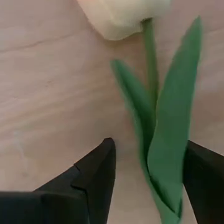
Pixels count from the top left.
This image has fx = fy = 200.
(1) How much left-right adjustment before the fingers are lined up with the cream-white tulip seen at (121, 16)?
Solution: 1.2 centimetres to the left.
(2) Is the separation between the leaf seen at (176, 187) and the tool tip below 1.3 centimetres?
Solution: No.
